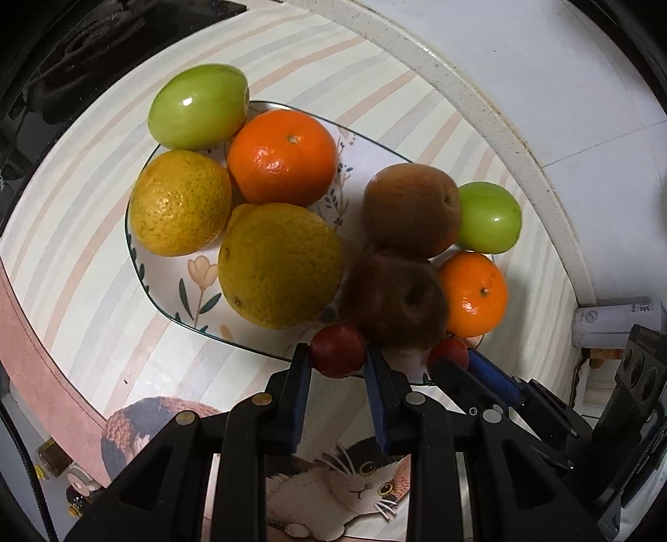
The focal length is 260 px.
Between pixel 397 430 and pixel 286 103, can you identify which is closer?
pixel 397 430

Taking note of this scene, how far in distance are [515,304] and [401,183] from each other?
22.6 cm

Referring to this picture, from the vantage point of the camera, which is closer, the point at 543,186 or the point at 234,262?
the point at 234,262

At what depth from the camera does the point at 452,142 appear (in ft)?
0.778

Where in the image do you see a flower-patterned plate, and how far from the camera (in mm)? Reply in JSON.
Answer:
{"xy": [196, 275], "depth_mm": 139}

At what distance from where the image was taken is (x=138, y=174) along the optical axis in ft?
0.446

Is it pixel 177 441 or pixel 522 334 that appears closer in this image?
pixel 177 441

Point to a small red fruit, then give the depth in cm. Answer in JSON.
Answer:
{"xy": [338, 352], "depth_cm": 11.4}

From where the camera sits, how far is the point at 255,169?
0.380 ft

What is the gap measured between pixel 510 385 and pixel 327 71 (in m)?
0.313

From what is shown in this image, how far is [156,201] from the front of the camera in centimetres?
9.0

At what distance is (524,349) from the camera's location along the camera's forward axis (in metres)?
0.253

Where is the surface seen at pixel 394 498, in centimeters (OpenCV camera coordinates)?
(5.8, 21.1, 18.0)

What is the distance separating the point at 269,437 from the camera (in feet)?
0.212

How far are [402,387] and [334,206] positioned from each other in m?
0.129

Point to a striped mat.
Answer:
(84, 234)

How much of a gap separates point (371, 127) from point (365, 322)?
0.589 feet

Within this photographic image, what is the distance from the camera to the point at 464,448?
61 millimetres

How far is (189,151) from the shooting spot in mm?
100

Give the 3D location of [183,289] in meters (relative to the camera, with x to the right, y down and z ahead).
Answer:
(-0.089, 0.004, 0.131)

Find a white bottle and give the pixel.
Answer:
(613, 325)
